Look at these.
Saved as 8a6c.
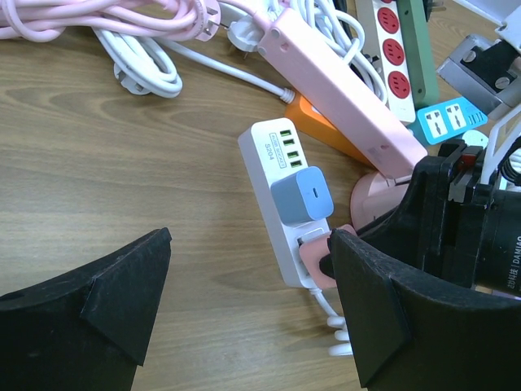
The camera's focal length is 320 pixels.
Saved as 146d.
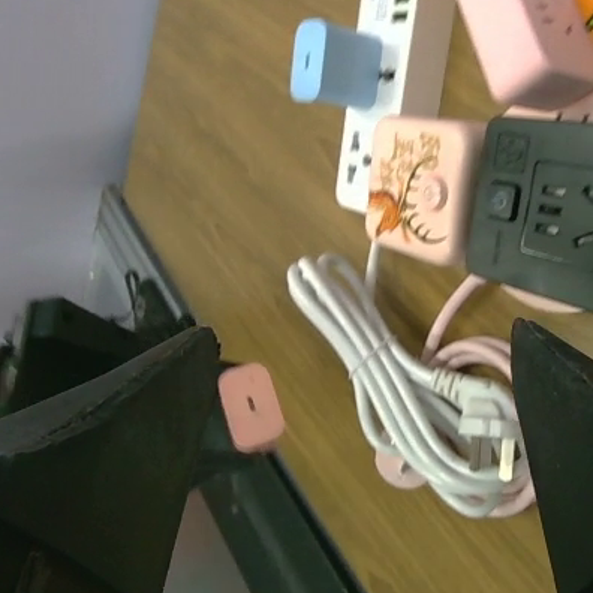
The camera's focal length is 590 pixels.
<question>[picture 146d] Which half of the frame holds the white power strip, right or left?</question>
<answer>right</answer>
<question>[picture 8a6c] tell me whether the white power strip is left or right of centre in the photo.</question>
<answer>right</answer>
